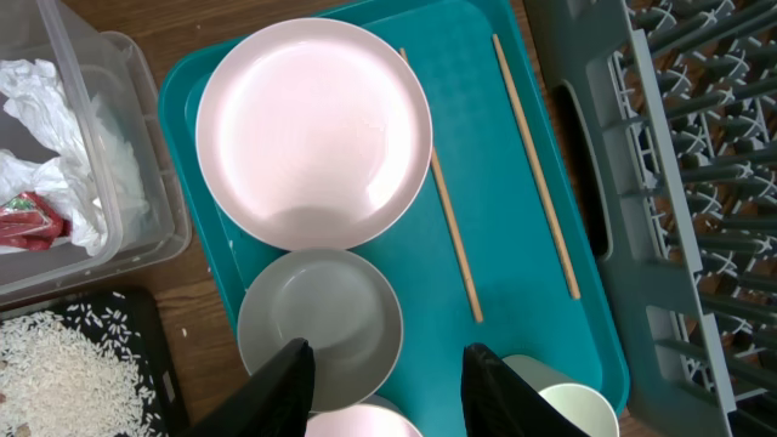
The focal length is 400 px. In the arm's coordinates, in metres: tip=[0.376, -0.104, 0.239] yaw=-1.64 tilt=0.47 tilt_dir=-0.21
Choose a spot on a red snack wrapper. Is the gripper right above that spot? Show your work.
Red snack wrapper: pixel (30, 222)
Where the gripper would land: (368, 267)
Offset right in the image ≈ -0.251 m
Offset up in the image ≈ 0.031 m
Image right, in the arm's axes = (cos(yaw), sin(yaw)) = (cos(-1.64), sin(-1.64)) = (-0.069, -0.998)
Image up, in the arm's axes = (-sin(yaw), cos(yaw)) = (0.998, -0.069)
Move = offset right × image right + offset up × image up = -0.251 × (-0.069, -0.998) + 0.031 × (0.998, -0.069) = (0.048, 0.248) m
Goal = tip + move = (0.376, -0.104) + (0.048, 0.248) = (0.424, 0.144) m
Length of the move = √(0.048² + 0.248²) = 0.253 m
Lined up (within 0.02 m)? 0.253 ≥ 0.02, so no
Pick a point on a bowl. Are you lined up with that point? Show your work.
Bowl: pixel (319, 299)
Where the gripper would land: (368, 267)
Offset right in the image ≈ -0.039 m
Offset up in the image ≈ -0.031 m
Image right, in the arm's axes = (cos(yaw), sin(yaw)) = (cos(-1.64), sin(-1.64)) = (-0.069, -0.998)
Image up, in the arm's axes = (-sin(yaw), cos(yaw)) = (0.998, -0.069)
Move = offset right × image right + offset up × image up = -0.039 × (-0.069, -0.998) + (-0.031) × (0.998, -0.069) = (-0.028, 0.041) m
Goal = tip + move = (0.376, -0.104) + (-0.028, 0.041) = (0.348, -0.063) m
Length of the move = √((-0.028)² + 0.041²) = 0.050 m
Lined up (within 0.02 m)? 0.050 ≥ 0.02, so no
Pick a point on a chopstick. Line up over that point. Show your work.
Chopstick: pixel (498, 46)
Where the gripper would land: (368, 267)
Offset right in the image ≈ 0.110 m
Offset up in the image ≈ 0.187 m
Image right, in the arm's axes = (cos(yaw), sin(yaw)) = (cos(-1.64), sin(-1.64)) = (-0.069, -0.998)
Image up, in the arm's axes = (-sin(yaw), cos(yaw)) = (0.998, -0.069)
Move = offset right × image right + offset up × image up = 0.110 × (-0.069, -0.998) + 0.187 × (0.998, -0.069) = (0.179, -0.123) m
Goal = tip + move = (0.376, -0.104) + (0.179, -0.123) = (0.555, -0.227) m
Length of the move = √(0.179² + (-0.123)²) = 0.217 m
Lined up before moving (within 0.02 m)? 0.217 ≥ 0.02, so no
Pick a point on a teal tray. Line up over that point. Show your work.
Teal tray: pixel (549, 327)
Where the gripper would land: (368, 267)
Offset right in the image ≈ 0.161 m
Offset up in the image ≈ -0.056 m
Image right, in the arm's axes = (cos(yaw), sin(yaw)) = (cos(-1.64), sin(-1.64)) = (-0.069, -0.998)
Image up, in the arm's axes = (-sin(yaw), cos(yaw)) = (0.998, -0.069)
Move = offset right × image right + offset up × image up = 0.161 × (-0.069, -0.998) + (-0.056) × (0.998, -0.069) = (-0.067, -0.157) m
Goal = tip + move = (0.376, -0.104) + (-0.067, -0.157) = (0.309, -0.261) m
Length of the move = √((-0.067)² + (-0.157)²) = 0.171 m
Lined up before moving (within 0.02 m)? 0.171 ≥ 0.02, so no
